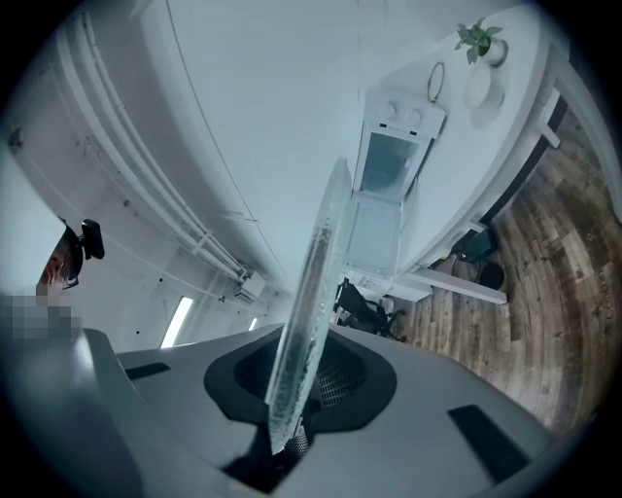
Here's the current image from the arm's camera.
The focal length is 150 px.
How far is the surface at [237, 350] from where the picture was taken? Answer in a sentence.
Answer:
From where the picture was taken, the surface at [237, 350] is about 6.1 centimetres away.
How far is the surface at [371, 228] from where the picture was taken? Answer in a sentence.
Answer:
From where the picture was taken, the surface at [371, 228] is about 58.7 centimetres away.
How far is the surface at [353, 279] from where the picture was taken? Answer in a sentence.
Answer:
From where the picture was taken, the surface at [353, 279] is about 154.3 centimetres away.
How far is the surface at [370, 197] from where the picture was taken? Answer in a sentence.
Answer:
From where the picture was taken, the surface at [370, 197] is about 64.6 centimetres away.
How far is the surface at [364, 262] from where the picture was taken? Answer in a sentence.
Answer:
From where the picture was taken, the surface at [364, 262] is about 53.6 centimetres away.
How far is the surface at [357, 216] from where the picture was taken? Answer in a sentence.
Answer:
From where the picture was taken, the surface at [357, 216] is about 61.8 centimetres away.
